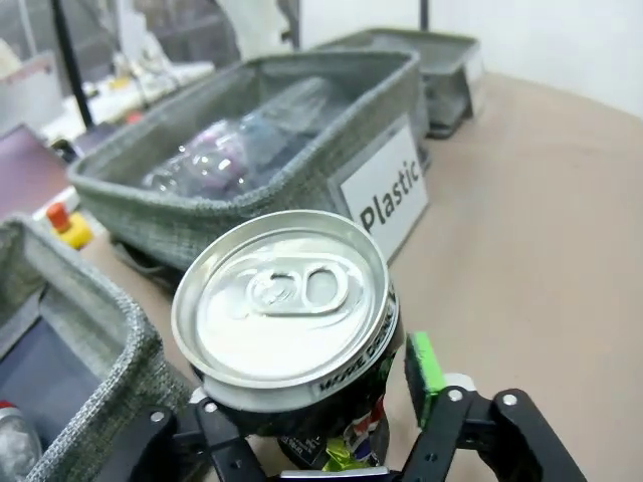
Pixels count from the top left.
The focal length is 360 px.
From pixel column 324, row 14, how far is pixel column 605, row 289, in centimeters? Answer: approx. 118.7 cm
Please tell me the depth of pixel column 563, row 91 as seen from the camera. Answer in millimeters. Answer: approx. 618 mm
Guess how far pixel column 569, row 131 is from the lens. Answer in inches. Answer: approx. 17.8 in
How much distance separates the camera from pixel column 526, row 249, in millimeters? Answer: approx. 265 mm
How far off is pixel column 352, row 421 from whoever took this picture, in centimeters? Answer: approx. 9.5 cm
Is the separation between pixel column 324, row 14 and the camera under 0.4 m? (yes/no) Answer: no
